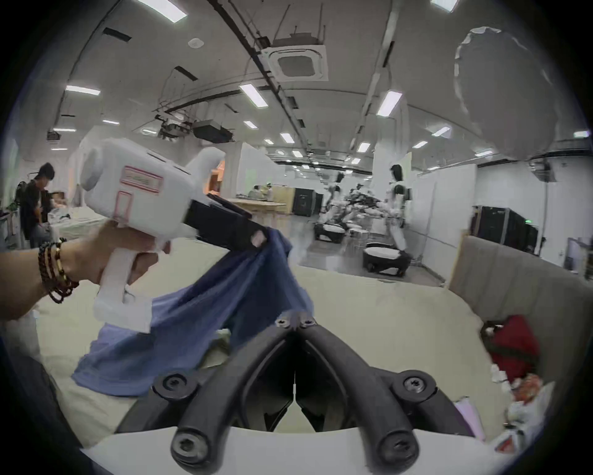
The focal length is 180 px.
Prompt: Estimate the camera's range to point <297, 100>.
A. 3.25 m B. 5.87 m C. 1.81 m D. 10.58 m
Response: B.

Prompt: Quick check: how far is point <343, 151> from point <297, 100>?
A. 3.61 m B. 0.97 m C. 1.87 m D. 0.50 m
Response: A.

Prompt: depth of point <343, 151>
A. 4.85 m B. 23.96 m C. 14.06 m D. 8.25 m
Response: D.

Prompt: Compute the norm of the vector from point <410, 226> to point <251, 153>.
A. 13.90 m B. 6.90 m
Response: B.

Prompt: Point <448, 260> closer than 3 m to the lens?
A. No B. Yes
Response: B.

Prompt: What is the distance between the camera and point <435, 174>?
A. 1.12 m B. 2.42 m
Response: B.

